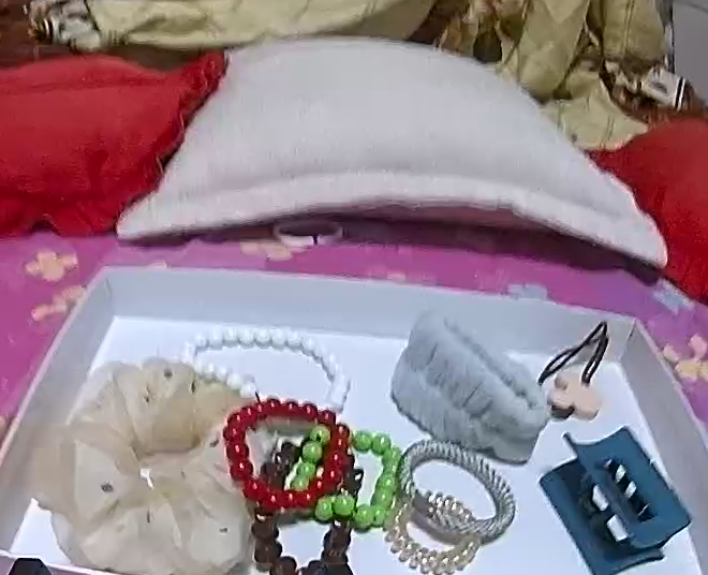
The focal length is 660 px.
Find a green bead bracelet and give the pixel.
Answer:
[381,495]

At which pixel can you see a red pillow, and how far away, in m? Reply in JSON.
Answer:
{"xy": [15, 151], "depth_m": 0.476}

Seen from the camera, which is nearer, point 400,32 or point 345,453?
point 345,453

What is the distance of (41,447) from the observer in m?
0.272

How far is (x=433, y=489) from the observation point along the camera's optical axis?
11.71 inches

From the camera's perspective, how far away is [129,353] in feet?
1.168

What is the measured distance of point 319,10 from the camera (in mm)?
870

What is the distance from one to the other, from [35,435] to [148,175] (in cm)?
26.9

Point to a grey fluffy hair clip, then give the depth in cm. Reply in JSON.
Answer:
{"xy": [466, 387], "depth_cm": 30.7}

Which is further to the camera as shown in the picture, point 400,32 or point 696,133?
point 400,32

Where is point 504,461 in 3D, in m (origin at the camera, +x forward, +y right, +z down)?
(0.319, 0.078, 0.083)

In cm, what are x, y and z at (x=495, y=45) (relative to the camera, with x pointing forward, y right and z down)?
(102.5, 24.7, -39.8)

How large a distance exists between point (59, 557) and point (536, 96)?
102.6 cm

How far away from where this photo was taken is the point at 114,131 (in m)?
0.504

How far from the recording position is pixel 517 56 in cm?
103.1

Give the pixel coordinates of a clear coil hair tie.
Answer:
(423, 554)

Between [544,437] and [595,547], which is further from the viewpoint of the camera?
[544,437]

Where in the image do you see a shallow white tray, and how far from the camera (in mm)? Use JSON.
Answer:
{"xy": [401, 291], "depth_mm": 390}

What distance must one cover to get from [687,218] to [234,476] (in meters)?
0.491

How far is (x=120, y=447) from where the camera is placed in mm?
248

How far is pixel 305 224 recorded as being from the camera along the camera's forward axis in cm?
51.4

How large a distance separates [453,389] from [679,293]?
302 millimetres

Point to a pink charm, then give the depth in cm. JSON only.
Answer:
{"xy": [573, 382], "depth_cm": 37.6}
